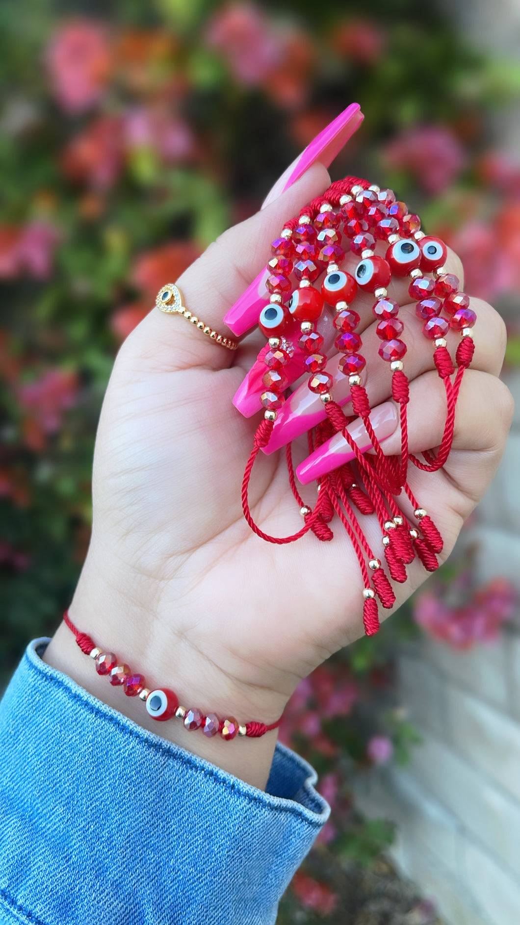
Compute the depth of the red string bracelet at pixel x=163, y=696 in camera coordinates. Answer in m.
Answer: about 0.208 m
